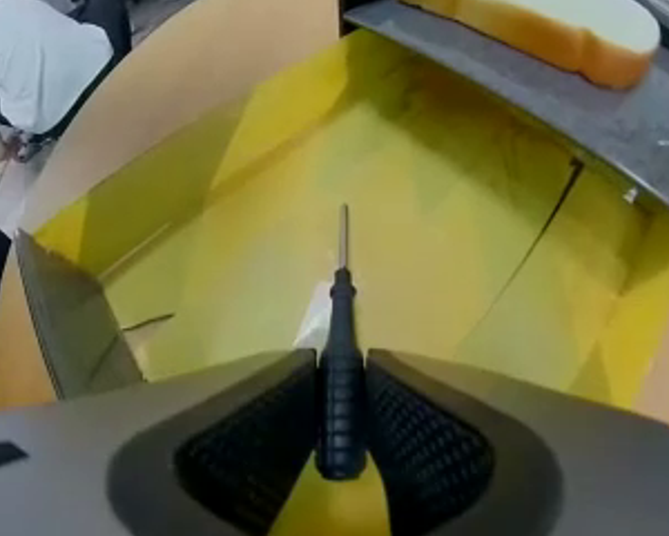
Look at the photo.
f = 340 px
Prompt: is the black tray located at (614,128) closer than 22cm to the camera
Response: yes

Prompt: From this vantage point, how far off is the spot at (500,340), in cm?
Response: Looks like 13.8cm.

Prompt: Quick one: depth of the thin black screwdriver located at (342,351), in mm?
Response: I'd say 118mm.

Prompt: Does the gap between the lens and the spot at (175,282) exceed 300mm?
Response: no

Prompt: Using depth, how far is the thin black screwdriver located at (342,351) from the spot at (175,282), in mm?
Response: Roughly 90mm.

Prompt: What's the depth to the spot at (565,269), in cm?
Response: 14.5cm from the camera.

